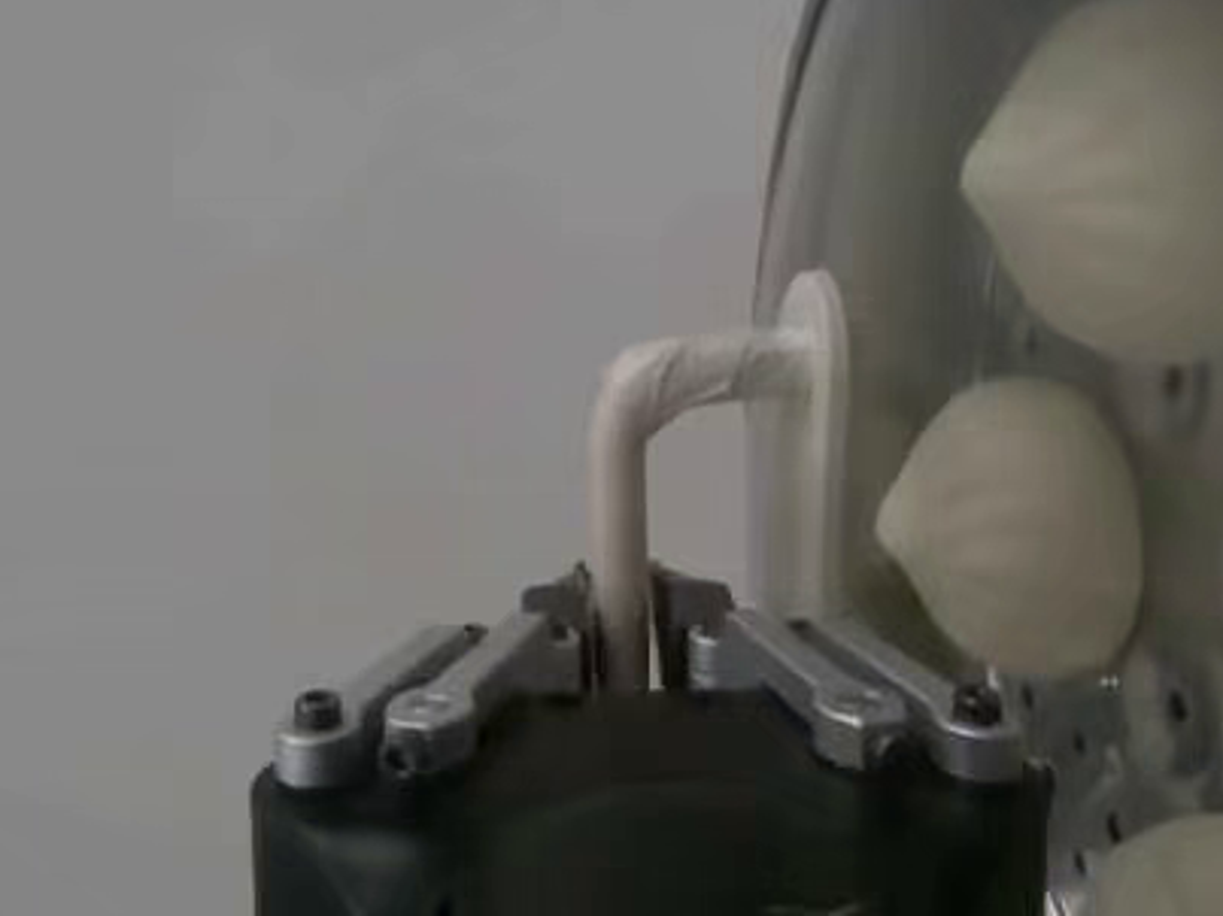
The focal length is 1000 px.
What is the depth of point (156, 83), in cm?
48.4
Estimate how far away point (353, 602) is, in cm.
47.7
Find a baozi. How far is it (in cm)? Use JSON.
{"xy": [1009, 523], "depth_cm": 23.8}
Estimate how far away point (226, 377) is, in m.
0.479
